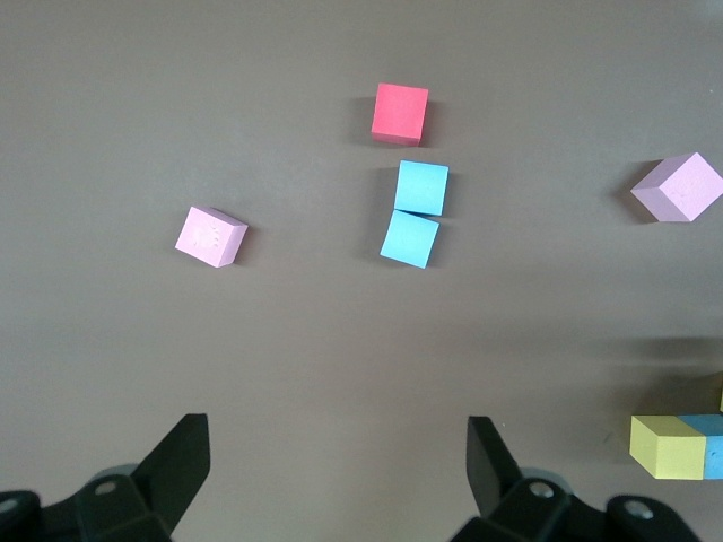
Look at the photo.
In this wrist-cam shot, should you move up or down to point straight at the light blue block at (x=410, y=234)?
up
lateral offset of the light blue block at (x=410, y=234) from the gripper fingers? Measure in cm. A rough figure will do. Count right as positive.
7
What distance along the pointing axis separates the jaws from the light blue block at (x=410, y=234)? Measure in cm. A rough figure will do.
40
